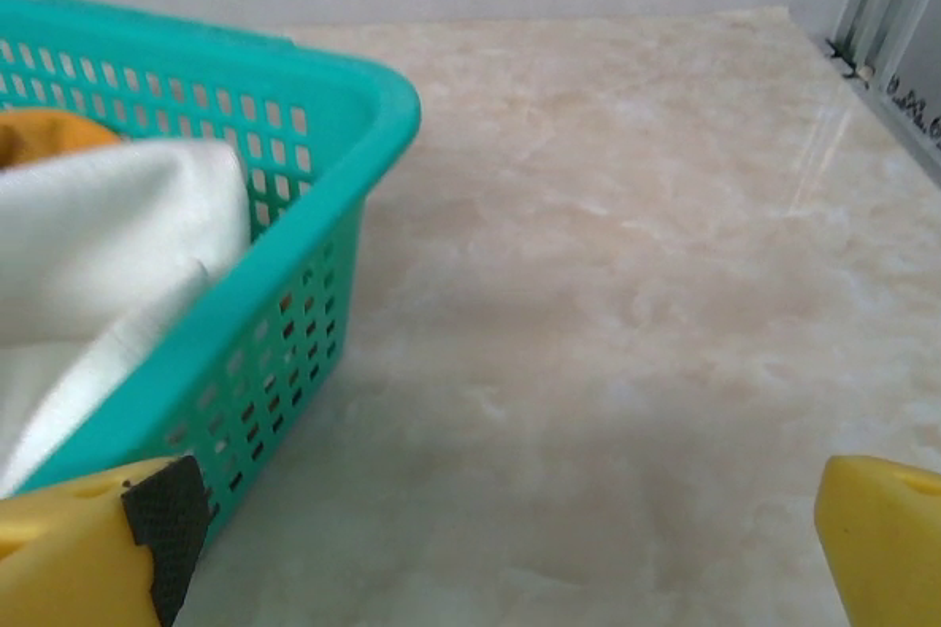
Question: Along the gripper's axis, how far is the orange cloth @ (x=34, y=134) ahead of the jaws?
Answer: 14.9 cm forward.

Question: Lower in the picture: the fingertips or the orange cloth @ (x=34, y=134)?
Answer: In the picture, the fingertips appear lower than the orange cloth @ (x=34, y=134).

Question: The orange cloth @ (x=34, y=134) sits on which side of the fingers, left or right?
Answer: Easy: left.

